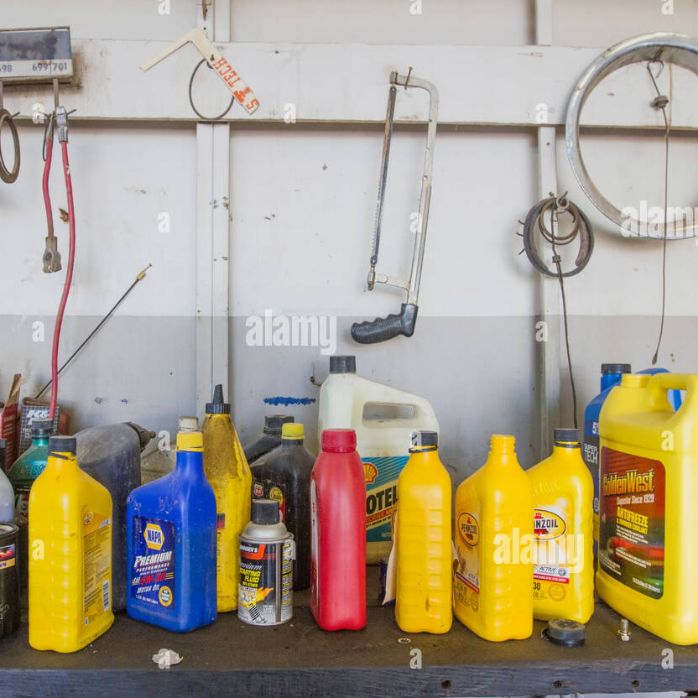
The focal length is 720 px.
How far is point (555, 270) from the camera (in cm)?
114.3
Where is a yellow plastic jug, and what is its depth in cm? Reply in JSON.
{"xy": [669, 507], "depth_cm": 74.7}
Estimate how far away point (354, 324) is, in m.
1.14
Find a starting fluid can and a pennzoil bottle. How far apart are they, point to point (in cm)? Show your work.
Starting fluid can: at (265, 566), depth: about 78.6 cm
Pennzoil bottle: at (70, 554), depth: about 71.8 cm
Difference in the image plane: about 19.5 cm
Depth difference = 78.6 - 71.8 = 6.8 cm
Distance = sqrt(difference in the image plane^2 + depth difference^2) = sqrt(19.5^2 + 6.8^2) = 20.7 cm
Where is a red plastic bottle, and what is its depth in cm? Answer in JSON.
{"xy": [338, 533], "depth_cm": 76.7}
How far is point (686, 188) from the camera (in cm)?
118.0
